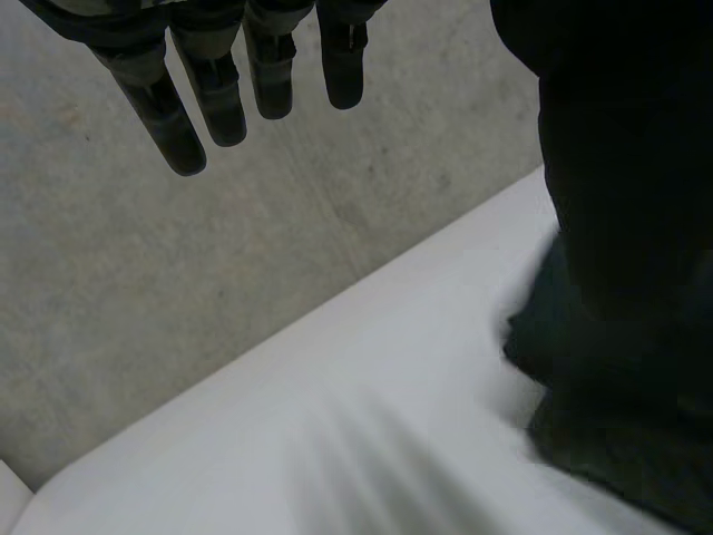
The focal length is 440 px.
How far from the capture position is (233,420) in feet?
1.591

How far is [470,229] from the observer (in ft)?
2.262

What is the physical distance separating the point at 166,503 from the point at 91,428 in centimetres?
30.4

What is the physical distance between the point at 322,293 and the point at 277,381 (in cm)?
21.9

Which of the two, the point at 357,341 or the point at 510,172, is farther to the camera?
the point at 510,172

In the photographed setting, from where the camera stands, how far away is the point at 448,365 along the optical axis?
376 mm

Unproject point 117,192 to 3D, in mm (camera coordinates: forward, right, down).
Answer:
(598, -330, -109)

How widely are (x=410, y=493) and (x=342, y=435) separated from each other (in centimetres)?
10.1

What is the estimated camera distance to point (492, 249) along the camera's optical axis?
1.870 feet

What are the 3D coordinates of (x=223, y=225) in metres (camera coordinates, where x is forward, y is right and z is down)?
(0.650, -0.200, -0.068)

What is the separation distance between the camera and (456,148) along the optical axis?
76.5 cm

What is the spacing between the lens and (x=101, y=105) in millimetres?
579

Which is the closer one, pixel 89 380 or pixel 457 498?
pixel 457 498

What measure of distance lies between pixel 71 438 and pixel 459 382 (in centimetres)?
57.7

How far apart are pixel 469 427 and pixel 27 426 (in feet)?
2.029

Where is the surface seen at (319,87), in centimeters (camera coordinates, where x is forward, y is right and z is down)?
(67.1, -5.9, -28.3)

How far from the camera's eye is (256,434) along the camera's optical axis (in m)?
0.432

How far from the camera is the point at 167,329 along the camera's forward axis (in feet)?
2.105

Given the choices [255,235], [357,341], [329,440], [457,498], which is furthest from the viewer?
[255,235]

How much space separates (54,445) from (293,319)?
0.377 meters

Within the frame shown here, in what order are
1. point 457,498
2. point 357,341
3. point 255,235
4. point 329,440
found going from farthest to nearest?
point 255,235, point 357,341, point 329,440, point 457,498

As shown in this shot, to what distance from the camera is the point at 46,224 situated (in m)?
0.574

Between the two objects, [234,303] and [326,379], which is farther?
[234,303]
